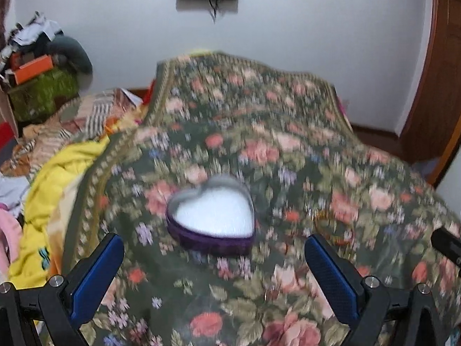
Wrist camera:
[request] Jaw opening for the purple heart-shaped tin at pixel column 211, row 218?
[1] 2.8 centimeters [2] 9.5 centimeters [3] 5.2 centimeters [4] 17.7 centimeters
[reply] 2
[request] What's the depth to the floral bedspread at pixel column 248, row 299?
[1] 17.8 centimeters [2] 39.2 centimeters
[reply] 1
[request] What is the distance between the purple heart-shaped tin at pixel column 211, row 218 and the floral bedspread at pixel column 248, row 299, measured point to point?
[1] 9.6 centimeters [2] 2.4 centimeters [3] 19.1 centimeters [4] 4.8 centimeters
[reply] 1
